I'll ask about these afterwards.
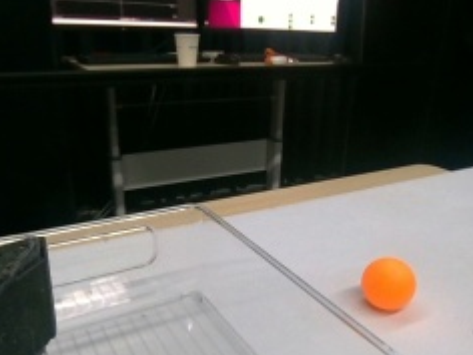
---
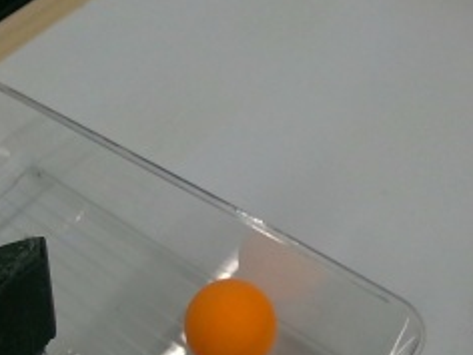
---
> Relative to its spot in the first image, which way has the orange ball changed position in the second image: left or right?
left
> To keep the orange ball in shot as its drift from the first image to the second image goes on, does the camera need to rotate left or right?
left
